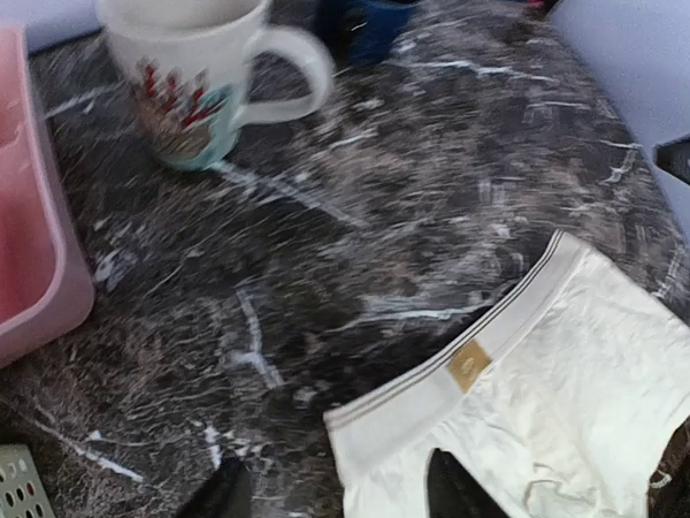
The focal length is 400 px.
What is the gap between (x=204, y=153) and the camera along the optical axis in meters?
0.26

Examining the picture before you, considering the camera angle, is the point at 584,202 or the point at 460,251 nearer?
the point at 460,251

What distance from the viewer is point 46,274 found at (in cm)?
21.6

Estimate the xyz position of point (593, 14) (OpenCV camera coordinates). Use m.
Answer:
(0.456, -0.443, 0.523)

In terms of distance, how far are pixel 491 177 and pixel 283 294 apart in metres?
0.23

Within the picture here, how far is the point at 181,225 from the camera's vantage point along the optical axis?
26.1 cm

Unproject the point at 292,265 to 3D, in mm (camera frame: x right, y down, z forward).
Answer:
(-37, 4, 276)

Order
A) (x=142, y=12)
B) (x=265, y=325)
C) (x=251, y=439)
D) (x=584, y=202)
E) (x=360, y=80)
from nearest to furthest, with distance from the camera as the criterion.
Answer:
(x=142, y=12) → (x=251, y=439) → (x=265, y=325) → (x=360, y=80) → (x=584, y=202)

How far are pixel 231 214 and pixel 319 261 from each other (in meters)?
0.07

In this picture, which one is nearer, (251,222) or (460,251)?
(251,222)

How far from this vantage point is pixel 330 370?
26.1cm

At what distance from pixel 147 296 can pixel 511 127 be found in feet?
1.28

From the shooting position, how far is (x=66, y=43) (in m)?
0.28

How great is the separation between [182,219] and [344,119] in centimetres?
16.2

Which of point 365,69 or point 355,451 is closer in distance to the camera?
point 355,451

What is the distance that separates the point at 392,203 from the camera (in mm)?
316

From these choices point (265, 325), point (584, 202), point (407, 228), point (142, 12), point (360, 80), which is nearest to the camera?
point (142, 12)

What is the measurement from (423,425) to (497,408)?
6.7cm

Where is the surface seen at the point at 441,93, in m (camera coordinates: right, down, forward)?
(0.100, -0.171, 0.377)

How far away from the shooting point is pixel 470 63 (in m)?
0.41

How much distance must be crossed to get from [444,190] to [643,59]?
52.9 centimetres

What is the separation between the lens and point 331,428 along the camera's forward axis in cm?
24.4

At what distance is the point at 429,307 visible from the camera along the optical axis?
0.30 meters
